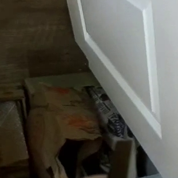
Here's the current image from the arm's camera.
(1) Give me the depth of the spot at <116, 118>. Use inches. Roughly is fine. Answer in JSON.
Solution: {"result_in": 50}
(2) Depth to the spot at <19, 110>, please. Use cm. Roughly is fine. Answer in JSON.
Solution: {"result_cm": 140}
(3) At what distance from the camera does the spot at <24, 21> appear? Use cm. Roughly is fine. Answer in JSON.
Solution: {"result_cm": 136}
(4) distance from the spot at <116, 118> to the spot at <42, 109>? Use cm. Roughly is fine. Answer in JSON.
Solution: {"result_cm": 25}
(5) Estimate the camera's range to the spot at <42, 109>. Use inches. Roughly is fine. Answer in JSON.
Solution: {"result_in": 49}
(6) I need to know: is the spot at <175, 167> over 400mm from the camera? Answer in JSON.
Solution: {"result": true}
